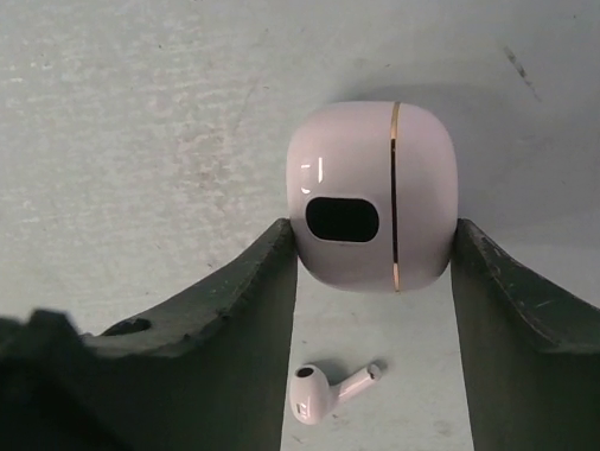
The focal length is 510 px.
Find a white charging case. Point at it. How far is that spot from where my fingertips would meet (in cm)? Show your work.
Where the fingertips would meet: pixel (374, 228), depth ≈ 14.9 cm
White charging case: pixel (370, 166), depth ≈ 12.3 cm
Ahead = object depth − fingertip depth = 12.3 − 14.9 = -2.6 cm
Right of the fingertips ≈ -0.1 cm
Down from the fingertips ≈ -1.8 cm
Straight-line distance = √(ahead² + right² + down²) = √((-2.6)² + (-0.1)² + (-1.8)²) = 3.2 cm
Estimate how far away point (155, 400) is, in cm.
5.4
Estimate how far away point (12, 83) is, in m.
0.15
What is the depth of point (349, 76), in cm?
13.9
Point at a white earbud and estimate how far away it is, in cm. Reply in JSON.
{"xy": [314, 396], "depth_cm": 16.9}
